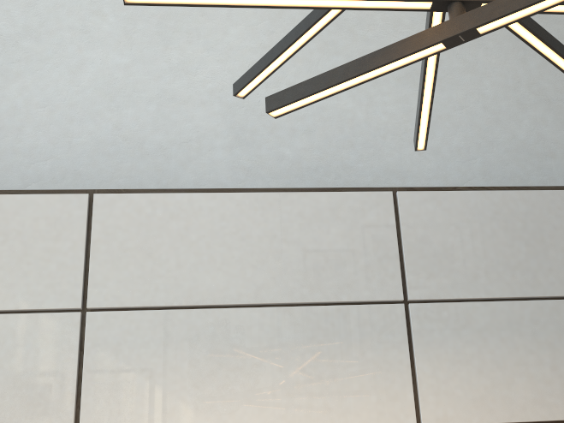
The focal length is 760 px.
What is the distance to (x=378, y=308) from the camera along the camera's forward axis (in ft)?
7.84

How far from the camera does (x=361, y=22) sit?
324 cm

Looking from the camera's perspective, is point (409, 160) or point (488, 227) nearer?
point (488, 227)

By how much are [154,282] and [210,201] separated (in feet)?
1.06

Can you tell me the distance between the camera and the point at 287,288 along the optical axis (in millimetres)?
2398

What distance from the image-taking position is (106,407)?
7.29ft

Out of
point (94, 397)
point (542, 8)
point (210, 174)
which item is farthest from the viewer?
point (210, 174)

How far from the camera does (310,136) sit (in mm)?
3008

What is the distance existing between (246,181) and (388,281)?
76 cm

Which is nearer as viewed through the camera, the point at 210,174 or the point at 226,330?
the point at 226,330

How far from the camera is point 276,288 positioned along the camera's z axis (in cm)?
239

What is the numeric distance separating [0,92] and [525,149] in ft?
6.86

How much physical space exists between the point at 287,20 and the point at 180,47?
1.53 feet

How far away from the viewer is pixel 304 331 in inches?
92.3

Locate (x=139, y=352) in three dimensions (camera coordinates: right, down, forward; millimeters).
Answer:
(-426, 421, 2290)

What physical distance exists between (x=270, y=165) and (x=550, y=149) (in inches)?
45.2

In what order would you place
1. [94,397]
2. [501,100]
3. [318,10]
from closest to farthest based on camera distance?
1. [318,10]
2. [94,397]
3. [501,100]

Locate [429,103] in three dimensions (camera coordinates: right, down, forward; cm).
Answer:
(27, -20, 138)

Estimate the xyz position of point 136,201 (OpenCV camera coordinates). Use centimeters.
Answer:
(-47, -3, 248)

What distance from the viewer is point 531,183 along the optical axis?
299 cm

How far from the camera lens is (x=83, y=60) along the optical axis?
308 cm

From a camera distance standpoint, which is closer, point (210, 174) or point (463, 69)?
point (210, 174)

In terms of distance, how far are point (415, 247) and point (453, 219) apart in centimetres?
17
